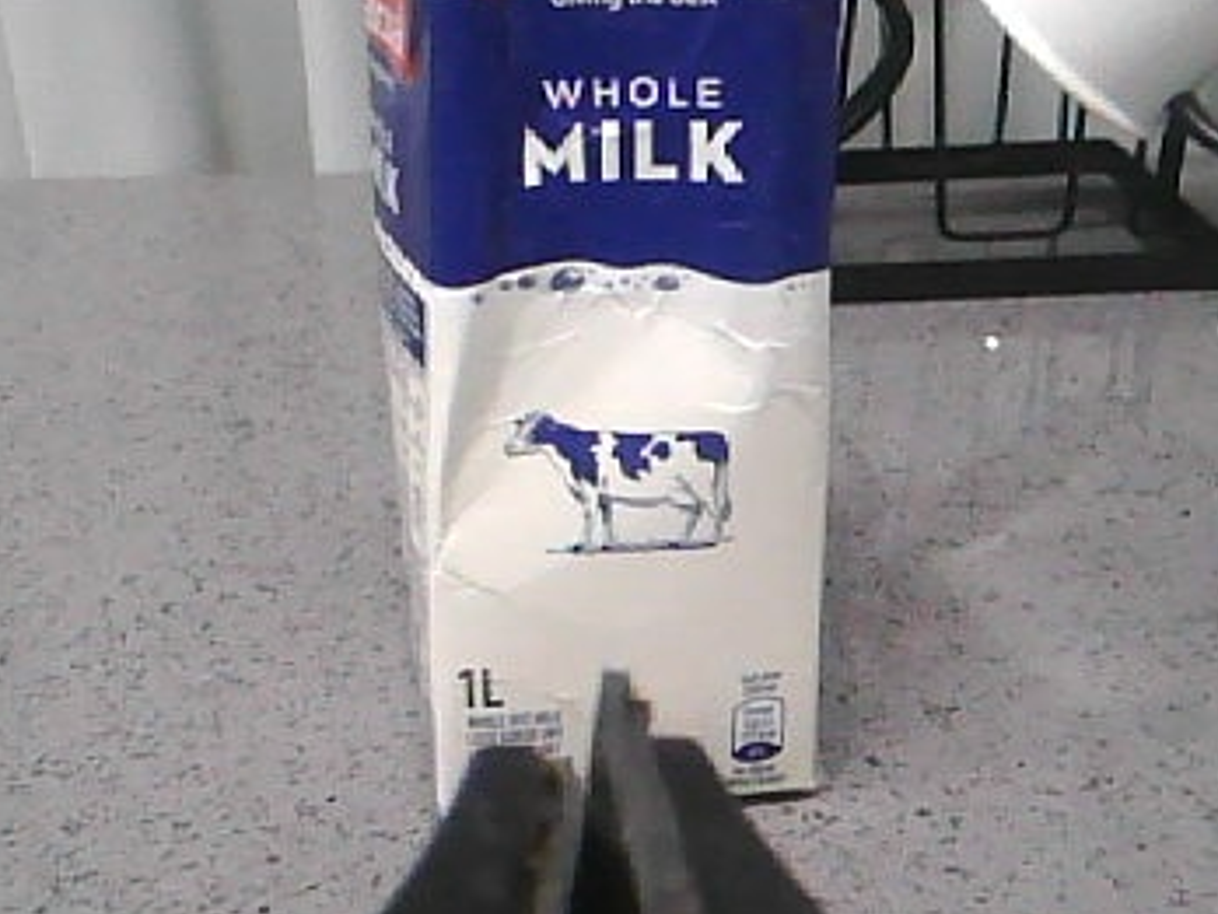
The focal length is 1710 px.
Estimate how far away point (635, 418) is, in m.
0.29
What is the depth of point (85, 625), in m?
0.40
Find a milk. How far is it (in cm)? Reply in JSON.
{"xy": [610, 232], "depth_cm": 28.0}
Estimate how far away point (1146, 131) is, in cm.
53.8
